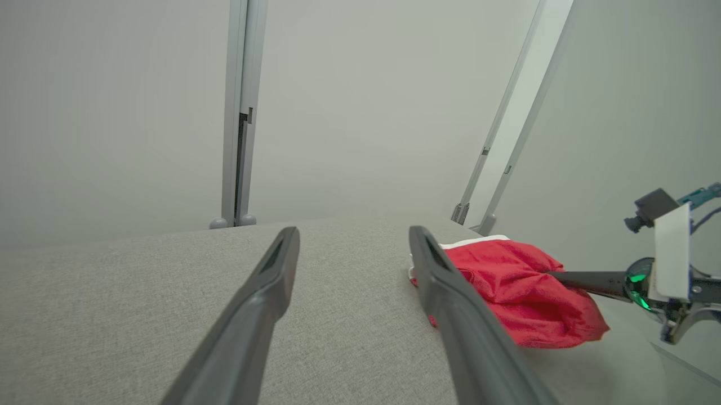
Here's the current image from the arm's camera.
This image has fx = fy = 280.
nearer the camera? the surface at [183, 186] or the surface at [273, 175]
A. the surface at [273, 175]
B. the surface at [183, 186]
B

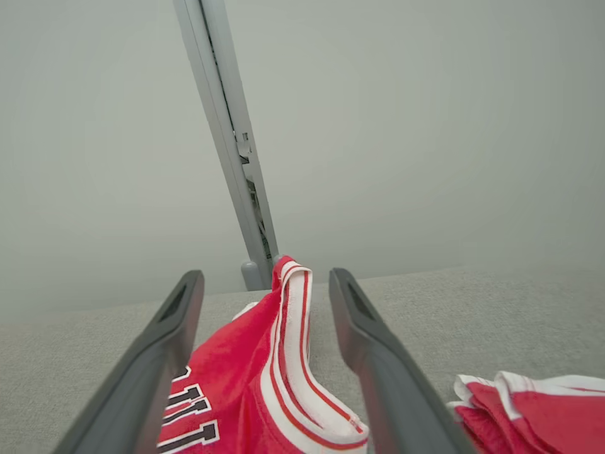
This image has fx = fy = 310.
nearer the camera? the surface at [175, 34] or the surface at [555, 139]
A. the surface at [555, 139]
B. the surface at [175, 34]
B

